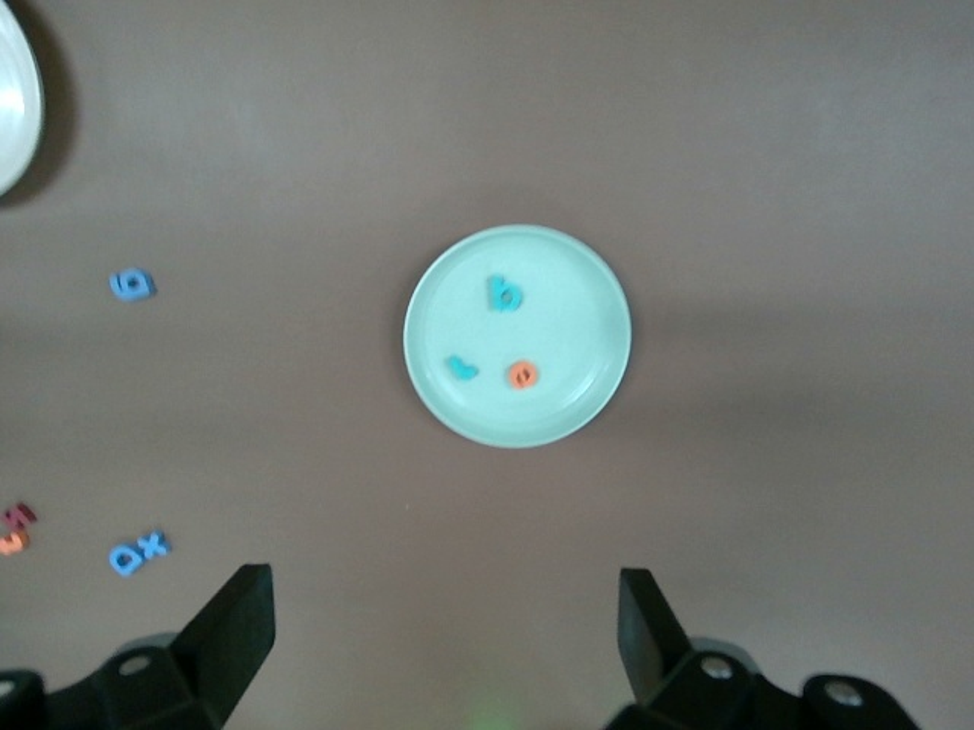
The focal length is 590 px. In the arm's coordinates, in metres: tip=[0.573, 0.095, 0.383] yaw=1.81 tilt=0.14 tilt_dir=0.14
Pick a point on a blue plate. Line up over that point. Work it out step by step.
Blue plate: pixel (519, 327)
Going straight down, the gripper lands at: (479, 327)
Offset right in the picture ≈ 0.036 m
Offset up in the picture ≈ 0.000 m
Picture right, in the arm's axes = (cos(yaw), sin(yaw)) = (cos(1.81), sin(1.81)) = (-0.237, 0.972)
Picture up, in the arm's axes = (-sin(yaw), cos(yaw)) = (-0.972, -0.237)
Move = offset right * picture right + offset up * picture up = 0.036 * (-0.237, 0.972) + 0.000 * (-0.972, -0.237) = (-0.009, 0.035) m
Target = tip + move = (0.573, 0.095) + (-0.009, 0.035) = (0.564, 0.130) m
Length of the move = sqrt((-0.009)^2 + 0.035^2) = 0.036 m
Already lined up (within 0.02 m)? 0.036 >= 0.02, so no
